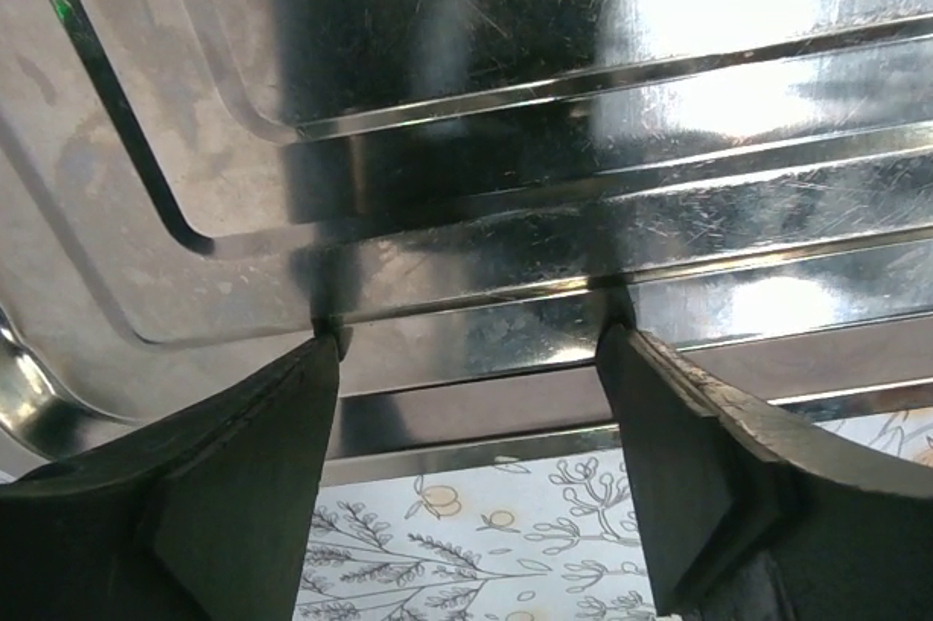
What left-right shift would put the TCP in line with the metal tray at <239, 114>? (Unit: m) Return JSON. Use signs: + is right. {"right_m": -0.043}
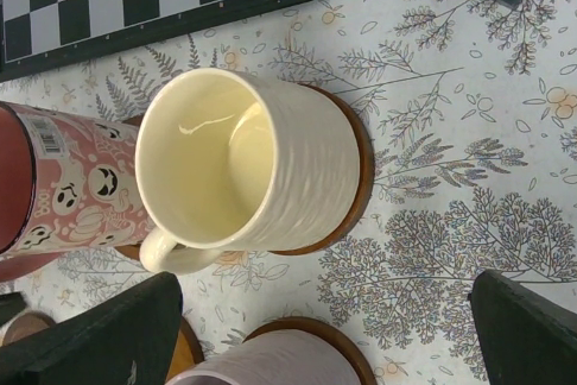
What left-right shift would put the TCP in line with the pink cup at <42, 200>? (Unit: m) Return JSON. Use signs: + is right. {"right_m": -0.149}
